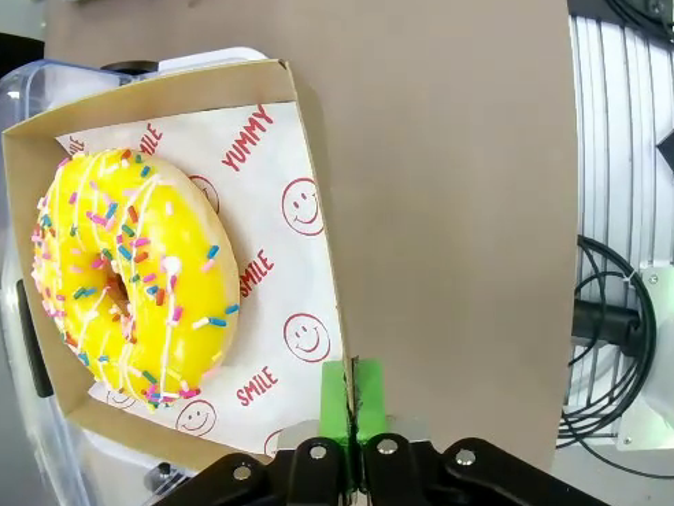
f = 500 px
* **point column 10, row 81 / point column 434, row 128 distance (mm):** 350
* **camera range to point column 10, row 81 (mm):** 310
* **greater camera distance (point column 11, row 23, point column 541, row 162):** point column 11, row 23
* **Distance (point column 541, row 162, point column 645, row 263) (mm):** 233
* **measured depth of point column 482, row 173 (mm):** 400
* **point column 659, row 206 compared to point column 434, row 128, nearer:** point column 434, row 128
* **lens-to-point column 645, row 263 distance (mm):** 496
